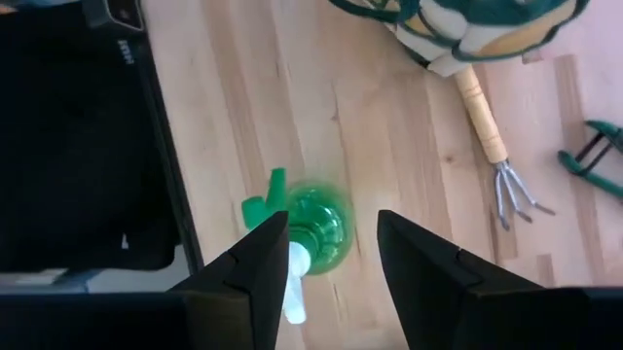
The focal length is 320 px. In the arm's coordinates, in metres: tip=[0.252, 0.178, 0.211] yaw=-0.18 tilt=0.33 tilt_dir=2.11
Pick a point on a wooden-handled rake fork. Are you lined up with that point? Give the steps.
Wooden-handled rake fork: at (492, 157)
Where the gripper would land: (367, 168)
Error right in the image ≈ 0.117 m
Error up in the image ≈ 0.014 m
Image right, in the arm's axes = (cos(yaw), sin(yaw)) = (cos(-0.18), sin(-0.18)) = (0.984, -0.179)
Image up, in the arm's axes = (-sin(yaw), cos(yaw)) = (0.179, 0.984)
Move = error right × image right + error up × image up = 0.117 × (0.984, -0.179) + 0.014 × (0.179, 0.984) = (0.118, -0.007) m
Target = tip + move = (0.252, 0.178) + (0.118, -0.007) = (0.370, 0.171) m
Length of the move = √(0.118² + (-0.007)²) = 0.118 m
Lined up (within 0.02 m)? 0.118 ≥ 0.02, so no
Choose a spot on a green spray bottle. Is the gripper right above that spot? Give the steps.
Green spray bottle: at (313, 228)
Where the gripper would land: (367, 168)
Error right in the image ≈ -0.036 m
Error up in the image ≈ -0.040 m
Image right, in the arm's axes = (cos(yaw), sin(yaw)) = (cos(-0.18), sin(-0.18)) = (0.984, -0.179)
Image up, in the arm's axes = (-sin(yaw), cos(yaw)) = (0.179, 0.984)
Move = error right × image right + error up × image up = -0.036 × (0.984, -0.179) + (-0.040) × (0.179, 0.984) = (-0.043, -0.033) m
Target = tip + move = (0.252, 0.178) + (-0.043, -0.033) = (0.209, 0.145) m
Length of the move = √((-0.043)² + (-0.033)²) = 0.054 m
Lined up (within 0.02 m)? 0.054 ≥ 0.02, so no
